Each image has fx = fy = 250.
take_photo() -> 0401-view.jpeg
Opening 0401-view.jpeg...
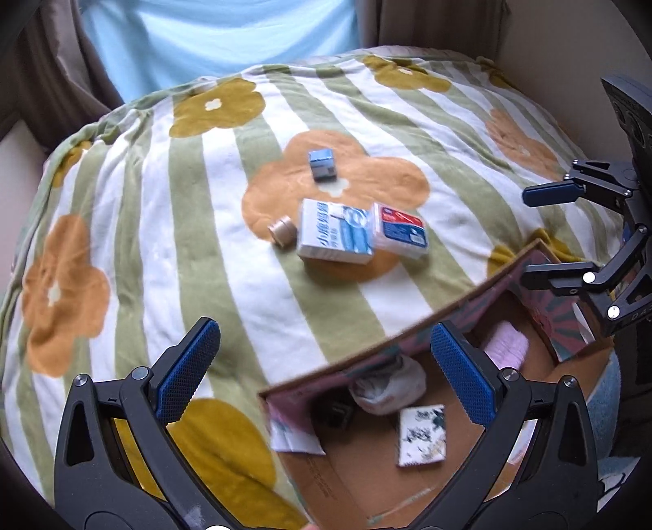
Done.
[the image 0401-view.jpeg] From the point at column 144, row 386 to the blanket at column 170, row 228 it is 34cm.
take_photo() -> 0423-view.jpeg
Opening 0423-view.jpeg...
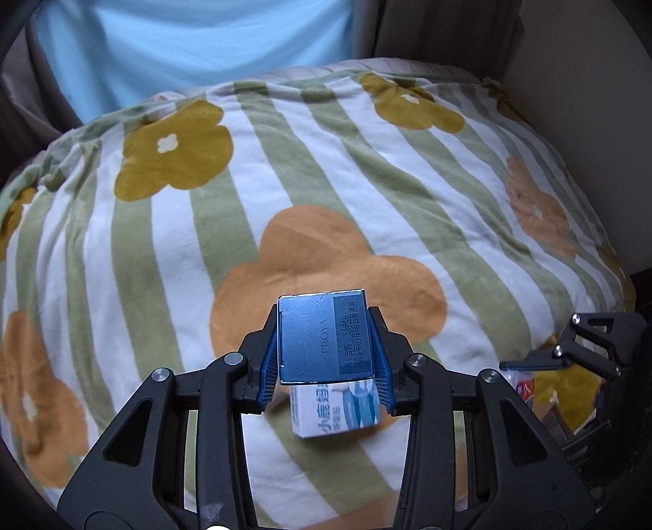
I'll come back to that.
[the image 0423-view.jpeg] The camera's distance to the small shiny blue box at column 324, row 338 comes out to 9cm.
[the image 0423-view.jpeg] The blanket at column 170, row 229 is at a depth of 30cm.
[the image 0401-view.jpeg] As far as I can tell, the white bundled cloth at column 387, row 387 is 18cm from the camera.
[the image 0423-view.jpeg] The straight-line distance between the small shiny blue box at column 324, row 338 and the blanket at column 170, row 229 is 30cm.
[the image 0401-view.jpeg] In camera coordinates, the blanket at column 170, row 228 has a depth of 34cm.
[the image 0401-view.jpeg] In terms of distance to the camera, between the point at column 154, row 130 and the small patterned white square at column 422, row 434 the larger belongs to the point at column 154, row 130.
